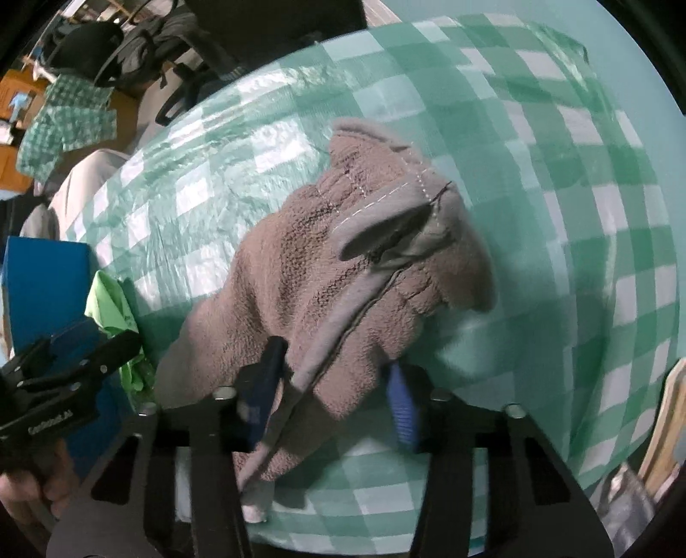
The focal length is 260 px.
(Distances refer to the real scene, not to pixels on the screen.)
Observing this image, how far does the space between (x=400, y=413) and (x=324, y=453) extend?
4.09 inches

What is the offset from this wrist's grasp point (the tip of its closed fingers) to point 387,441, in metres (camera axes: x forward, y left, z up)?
(0.013, -0.034, -0.065)

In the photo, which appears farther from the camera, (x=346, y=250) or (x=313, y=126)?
(x=313, y=126)

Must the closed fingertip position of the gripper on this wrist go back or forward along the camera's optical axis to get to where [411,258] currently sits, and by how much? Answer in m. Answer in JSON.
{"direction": "back", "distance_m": 0.034}

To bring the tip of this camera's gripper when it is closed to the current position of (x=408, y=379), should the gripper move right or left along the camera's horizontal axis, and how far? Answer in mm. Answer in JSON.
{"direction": "right", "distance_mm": 26}

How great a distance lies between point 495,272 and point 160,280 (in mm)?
238

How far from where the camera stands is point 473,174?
12.9 centimetres

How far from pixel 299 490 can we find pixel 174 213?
0.787 ft

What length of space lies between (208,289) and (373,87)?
0.584ft

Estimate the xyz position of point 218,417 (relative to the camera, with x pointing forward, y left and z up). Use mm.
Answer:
(65, 33, -40)

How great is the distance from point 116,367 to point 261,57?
1022mm

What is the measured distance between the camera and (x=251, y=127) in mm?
163

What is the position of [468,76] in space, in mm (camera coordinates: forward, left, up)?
(124, -94, 139)

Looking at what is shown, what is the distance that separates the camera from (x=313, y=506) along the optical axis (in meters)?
0.15

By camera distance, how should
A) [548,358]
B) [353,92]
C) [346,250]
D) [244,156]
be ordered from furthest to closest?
[244,156] > [353,92] > [548,358] > [346,250]

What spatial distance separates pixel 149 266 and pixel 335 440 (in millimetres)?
200

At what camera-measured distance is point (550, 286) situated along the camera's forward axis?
0.12m

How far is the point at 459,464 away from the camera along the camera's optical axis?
4.7 centimetres

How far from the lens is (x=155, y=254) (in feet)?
0.61

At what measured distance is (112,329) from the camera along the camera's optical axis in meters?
0.15

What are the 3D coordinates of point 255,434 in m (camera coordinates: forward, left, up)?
(0.069, 0.023, -0.048)

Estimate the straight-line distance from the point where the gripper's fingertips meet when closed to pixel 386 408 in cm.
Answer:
5.3

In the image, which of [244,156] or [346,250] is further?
[244,156]

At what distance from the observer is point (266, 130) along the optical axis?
160 mm

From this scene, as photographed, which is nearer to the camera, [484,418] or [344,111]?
[484,418]

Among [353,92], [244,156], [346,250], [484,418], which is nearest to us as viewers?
[484,418]

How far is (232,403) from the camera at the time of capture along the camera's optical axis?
0.07 metres
